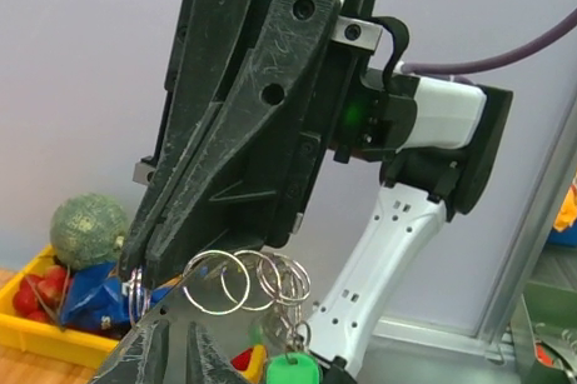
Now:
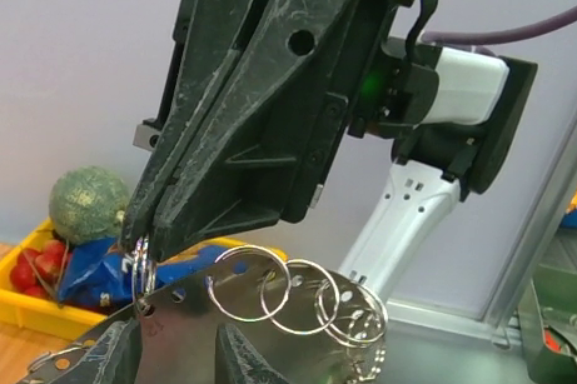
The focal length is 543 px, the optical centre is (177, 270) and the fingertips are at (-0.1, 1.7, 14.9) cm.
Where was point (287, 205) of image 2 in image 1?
[270, 233]
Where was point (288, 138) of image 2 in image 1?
[267, 174]
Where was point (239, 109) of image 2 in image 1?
[219, 155]
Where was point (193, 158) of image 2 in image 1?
[178, 199]
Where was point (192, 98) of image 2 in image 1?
[177, 146]
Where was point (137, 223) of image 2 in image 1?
[131, 257]
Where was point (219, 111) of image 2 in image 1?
[201, 158]
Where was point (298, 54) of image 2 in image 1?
[271, 104]
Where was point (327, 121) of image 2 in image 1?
[302, 158]
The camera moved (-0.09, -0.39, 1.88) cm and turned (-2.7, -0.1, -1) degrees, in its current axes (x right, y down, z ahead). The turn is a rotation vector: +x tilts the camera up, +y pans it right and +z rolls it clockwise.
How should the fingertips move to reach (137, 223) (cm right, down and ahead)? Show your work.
Same point in image 1: (131, 257)
Lens distortion: small
Corrected for the turn = (131, 257) rotated by (2.7, 0.1, 1) degrees = (132, 231)
Shift in y = 231 - 223 = 8 px, too small to triangulate
Estimated depth: about 14.9 cm
Right of the camera = (x - centre x) * depth / focal length = (137 - 177) * 14.9 / 543 = -1.1 cm
Down from the camera = (y - centre y) * depth / focal length = (223 - 270) * 14.9 / 543 = -1.3 cm
Offset = (right, down, depth) - fingertips = (-1.1, -1.3, 14.9) - (-0.1, 1.7, 14.9) = (-1.0, -3.0, 0.0) cm
Between the fingers? no
